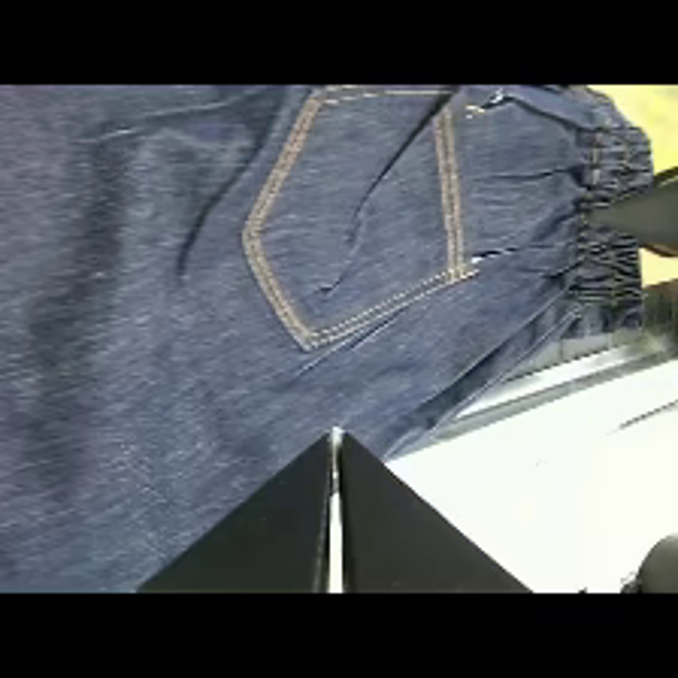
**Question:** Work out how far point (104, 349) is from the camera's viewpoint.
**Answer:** 0.300 meters.

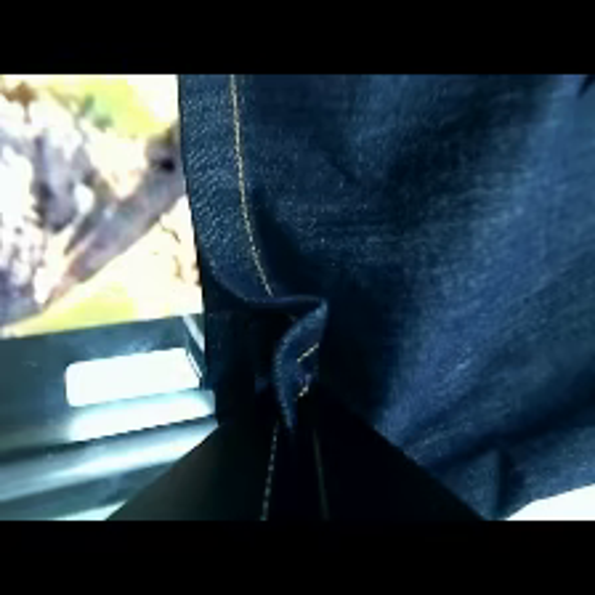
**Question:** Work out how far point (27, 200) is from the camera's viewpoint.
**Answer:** 0.147 meters.

